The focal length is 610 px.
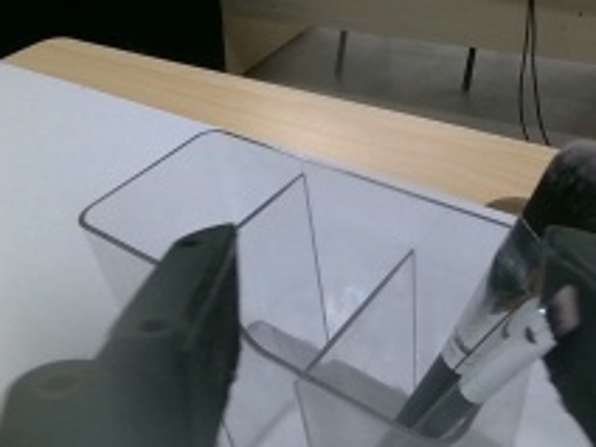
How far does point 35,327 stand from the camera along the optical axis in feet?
0.975

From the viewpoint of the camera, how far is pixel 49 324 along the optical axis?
0.297m

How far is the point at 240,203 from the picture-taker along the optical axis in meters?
0.227

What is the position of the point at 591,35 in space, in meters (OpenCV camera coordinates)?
(0.629, -0.403, 1.270)

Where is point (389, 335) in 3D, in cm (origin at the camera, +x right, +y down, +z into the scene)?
(2.9, 3.5, 18.8)

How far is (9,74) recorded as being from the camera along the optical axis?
1.759ft

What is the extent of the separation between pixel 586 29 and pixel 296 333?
4.225ft

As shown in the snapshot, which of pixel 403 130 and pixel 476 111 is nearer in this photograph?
pixel 403 130

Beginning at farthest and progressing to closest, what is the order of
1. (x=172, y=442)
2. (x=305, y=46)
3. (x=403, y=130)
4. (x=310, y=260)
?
(x=305, y=46) > (x=403, y=130) > (x=310, y=260) > (x=172, y=442)

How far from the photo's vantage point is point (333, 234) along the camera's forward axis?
208 mm

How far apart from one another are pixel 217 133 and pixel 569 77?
1.511 metres

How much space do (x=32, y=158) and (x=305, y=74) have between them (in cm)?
163.0

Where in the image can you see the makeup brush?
(507,319)

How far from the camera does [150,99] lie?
51.9 centimetres

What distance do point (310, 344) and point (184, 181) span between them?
0.083 meters

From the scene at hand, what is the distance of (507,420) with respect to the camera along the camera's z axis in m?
0.169

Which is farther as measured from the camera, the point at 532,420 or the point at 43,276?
the point at 43,276

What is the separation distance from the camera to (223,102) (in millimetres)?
500
